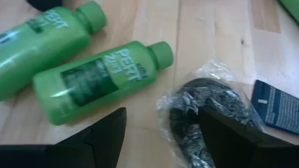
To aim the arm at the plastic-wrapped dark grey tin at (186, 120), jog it 1.9 centimetres right and 1.4 centimetres down.
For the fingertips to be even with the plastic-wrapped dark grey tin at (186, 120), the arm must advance 1.2 centimetres.
